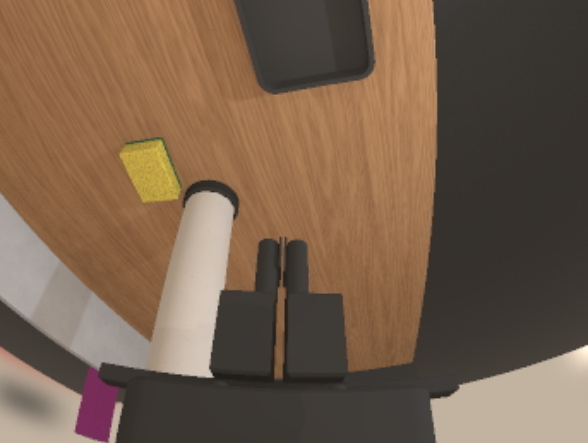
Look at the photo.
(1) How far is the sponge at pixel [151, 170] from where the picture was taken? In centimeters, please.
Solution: Close to 47.9 centimeters.
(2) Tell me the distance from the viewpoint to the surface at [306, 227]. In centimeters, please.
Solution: 61.5 centimeters.
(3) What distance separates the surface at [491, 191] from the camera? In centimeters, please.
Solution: About 147.5 centimeters.
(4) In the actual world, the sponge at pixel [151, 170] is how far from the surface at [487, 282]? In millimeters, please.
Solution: It's about 2189 millimeters.
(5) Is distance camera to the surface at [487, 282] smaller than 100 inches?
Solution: Yep
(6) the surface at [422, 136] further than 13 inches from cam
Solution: Yep
